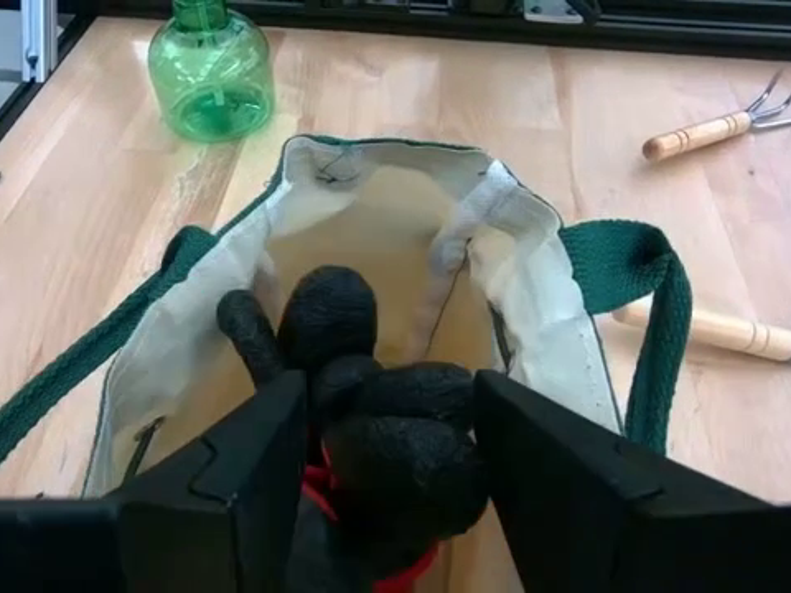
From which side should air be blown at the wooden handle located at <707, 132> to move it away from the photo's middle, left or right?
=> Left.
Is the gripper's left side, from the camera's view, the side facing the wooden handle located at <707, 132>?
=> No.
